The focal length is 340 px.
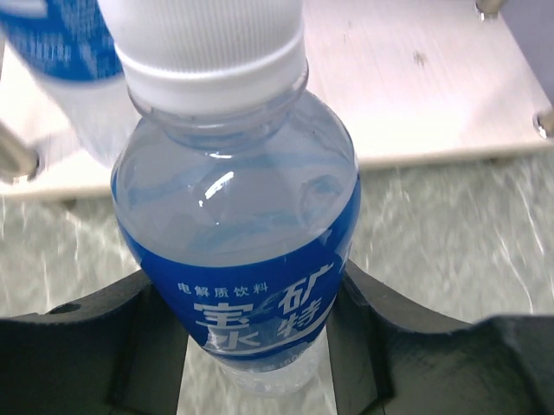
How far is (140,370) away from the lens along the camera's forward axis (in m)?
0.083

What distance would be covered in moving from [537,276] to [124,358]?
403 millimetres

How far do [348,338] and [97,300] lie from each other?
6.7 cm

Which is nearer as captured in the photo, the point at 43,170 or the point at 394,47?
the point at 43,170

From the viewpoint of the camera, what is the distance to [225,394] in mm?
261

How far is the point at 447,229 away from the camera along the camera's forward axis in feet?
1.133

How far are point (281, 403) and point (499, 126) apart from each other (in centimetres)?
31.9

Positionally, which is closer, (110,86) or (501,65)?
(110,86)

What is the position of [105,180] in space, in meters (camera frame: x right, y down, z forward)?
(-0.123, -0.021, 0.243)

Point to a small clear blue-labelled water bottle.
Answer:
[239, 215]

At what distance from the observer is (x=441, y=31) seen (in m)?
0.361

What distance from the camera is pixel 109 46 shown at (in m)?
0.150

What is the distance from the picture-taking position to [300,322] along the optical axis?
8.9cm

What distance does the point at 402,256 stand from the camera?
0.327 m

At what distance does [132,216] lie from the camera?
0.226 ft

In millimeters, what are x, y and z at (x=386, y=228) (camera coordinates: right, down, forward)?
(110, 19, 335)

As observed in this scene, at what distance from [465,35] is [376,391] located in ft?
1.361

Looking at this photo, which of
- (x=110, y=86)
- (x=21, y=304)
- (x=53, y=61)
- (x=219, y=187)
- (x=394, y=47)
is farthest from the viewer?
(x=394, y=47)
